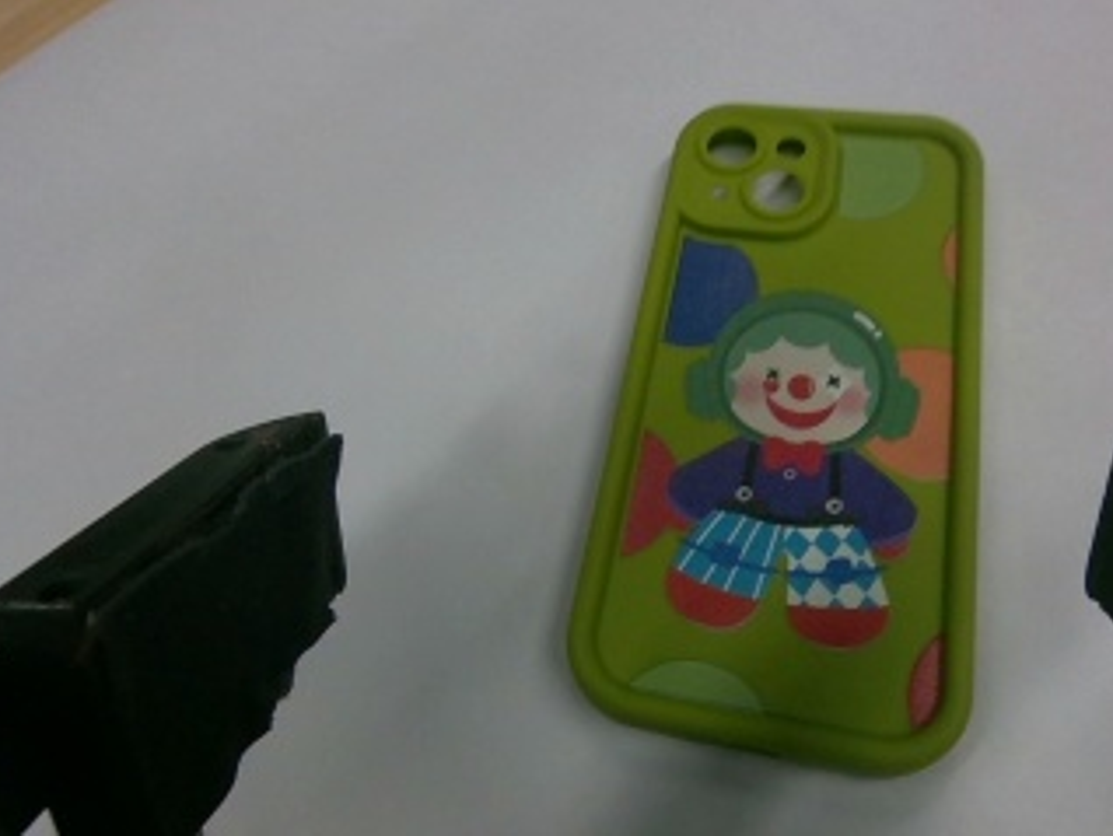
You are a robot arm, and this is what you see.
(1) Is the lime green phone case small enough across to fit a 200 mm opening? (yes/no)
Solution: yes
